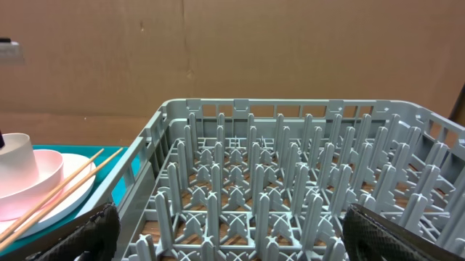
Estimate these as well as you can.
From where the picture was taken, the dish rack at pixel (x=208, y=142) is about forty-eight centimetres away.
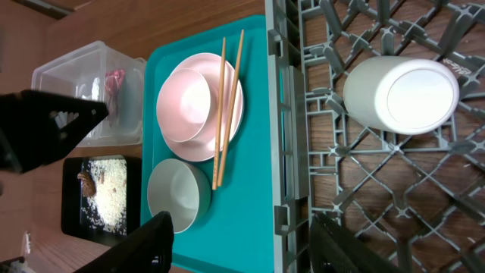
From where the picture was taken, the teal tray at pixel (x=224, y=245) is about forty centimetres away.
